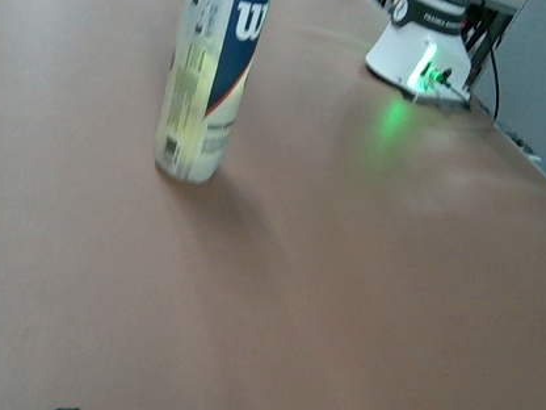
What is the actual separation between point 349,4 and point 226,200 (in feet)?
3.170

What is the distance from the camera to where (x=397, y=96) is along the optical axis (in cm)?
94.4

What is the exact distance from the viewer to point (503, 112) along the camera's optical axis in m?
1.070

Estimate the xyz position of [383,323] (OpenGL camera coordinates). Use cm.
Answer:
(10.4, -11.1, -47.0)

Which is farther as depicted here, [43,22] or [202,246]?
[43,22]

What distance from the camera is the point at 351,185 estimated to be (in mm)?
647

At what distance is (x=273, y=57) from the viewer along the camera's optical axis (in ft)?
2.936

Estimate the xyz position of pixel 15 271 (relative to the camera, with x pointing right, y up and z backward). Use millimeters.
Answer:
(-199, -51, -385)

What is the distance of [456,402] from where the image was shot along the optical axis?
42.2 centimetres

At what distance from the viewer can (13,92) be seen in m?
0.570

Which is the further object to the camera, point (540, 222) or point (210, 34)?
point (540, 222)

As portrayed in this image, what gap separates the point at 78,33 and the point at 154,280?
0.469 metres

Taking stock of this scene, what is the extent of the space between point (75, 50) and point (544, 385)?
0.679 meters

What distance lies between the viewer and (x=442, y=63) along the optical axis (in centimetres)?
94.0

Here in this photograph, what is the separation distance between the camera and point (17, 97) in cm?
56.4

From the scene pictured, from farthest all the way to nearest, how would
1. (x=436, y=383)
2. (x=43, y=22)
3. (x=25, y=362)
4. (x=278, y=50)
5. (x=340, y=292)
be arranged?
(x=278, y=50)
(x=43, y=22)
(x=340, y=292)
(x=436, y=383)
(x=25, y=362)

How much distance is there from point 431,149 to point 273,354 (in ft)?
1.709
